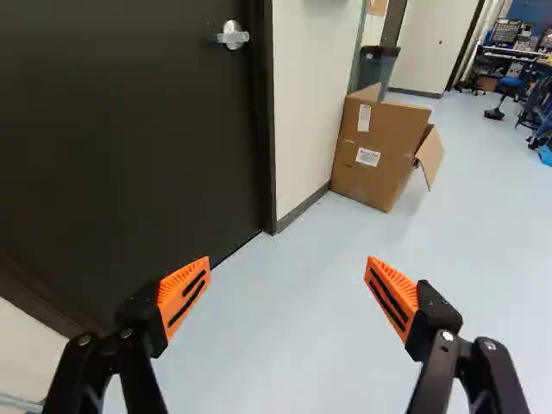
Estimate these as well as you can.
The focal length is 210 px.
Operator: I want to know how far the spot at (479, 269) is from the camera. Use millimetres. Digits only.
Robot: 1113
Operator: Let me check the distance from the spot at (222, 314) to the door near (129, 147). Use millimetres. Digits only.
Robot: 723
Operator: Compute the depth of the spot at (89, 122) in camera coordinates. Use millimetres. Digits only.
Robot: 513
